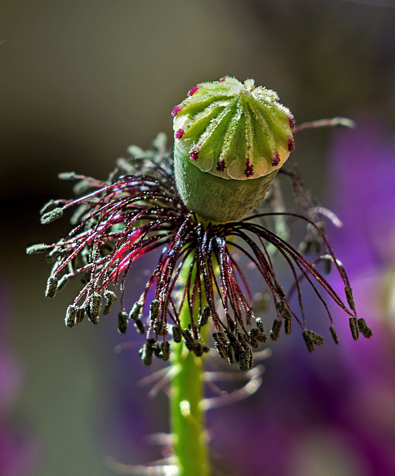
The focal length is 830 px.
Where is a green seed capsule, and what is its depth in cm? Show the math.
Location: (229, 146)
Opposite edges: (209, 219), (246, 80)
Size in pixels = sqrt((246 - 209)**2 + (219 - 80)**2) = 144 px
Real size ~ 1.1 cm
Distance = focal length * real size / size in pixels = 830 * 1.1 / 144 = 6.3 cm
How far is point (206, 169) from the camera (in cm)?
6.5
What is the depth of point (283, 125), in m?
0.067
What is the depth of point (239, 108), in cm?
6.6
